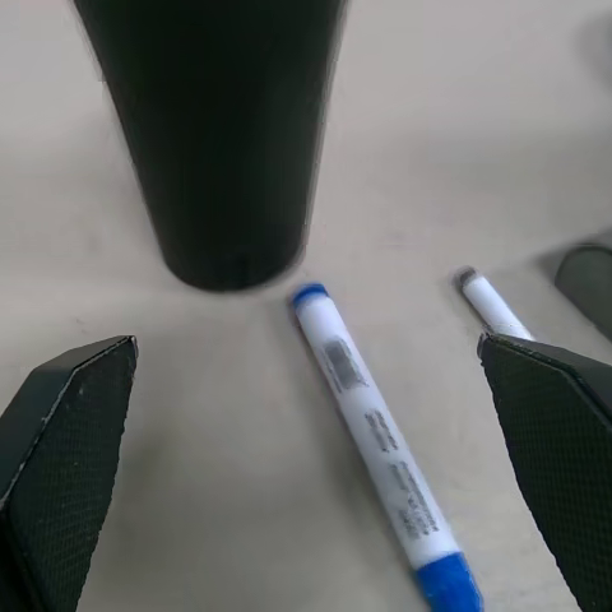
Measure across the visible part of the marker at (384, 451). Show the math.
Actual span: about 1.4 cm
Edges: (364, 461), (405, 442)
Span in pixels = sqrt((405 - 364)^2 + (461 - 442)^2) = 45 px
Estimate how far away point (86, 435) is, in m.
0.076
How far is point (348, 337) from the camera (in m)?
0.178
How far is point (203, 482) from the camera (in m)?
0.149
